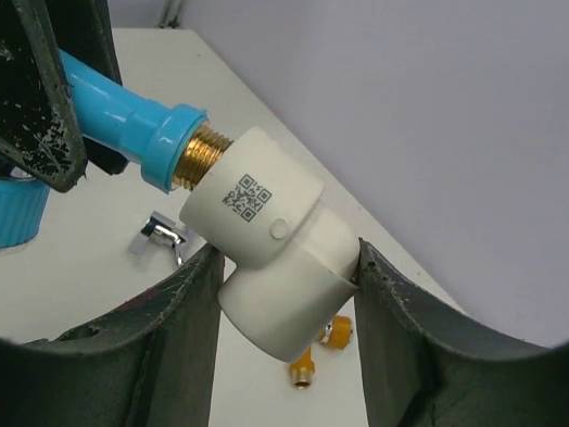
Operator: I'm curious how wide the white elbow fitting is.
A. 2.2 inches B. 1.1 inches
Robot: A
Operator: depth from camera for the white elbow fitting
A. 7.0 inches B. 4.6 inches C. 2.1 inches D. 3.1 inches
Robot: B
